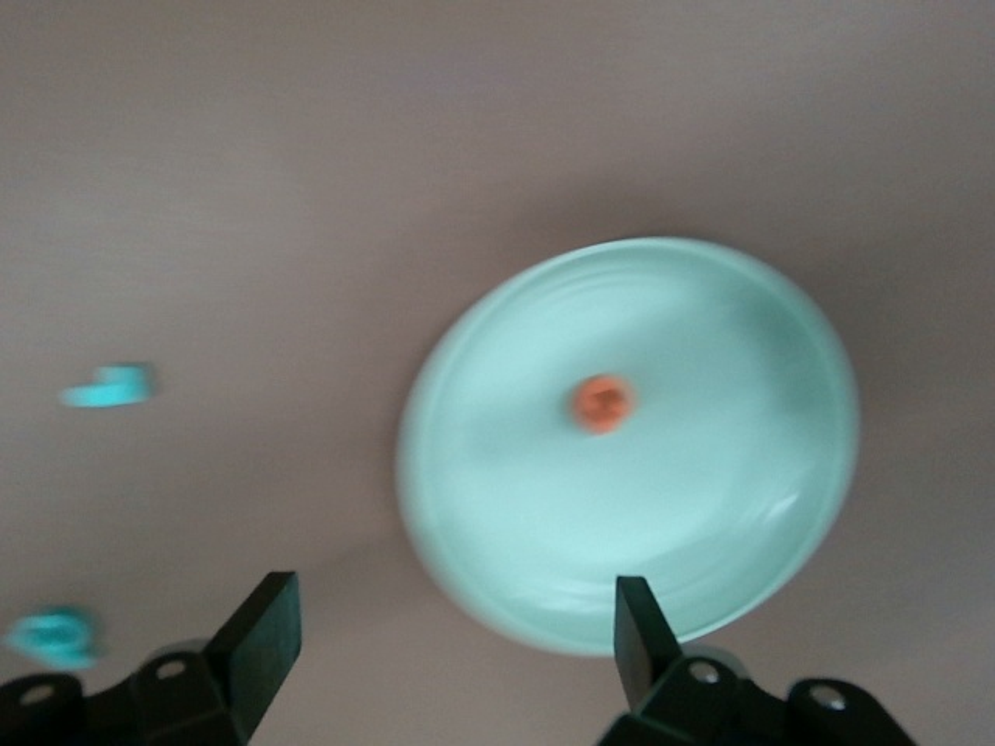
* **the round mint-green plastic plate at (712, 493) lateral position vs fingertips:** right: 11.6cm
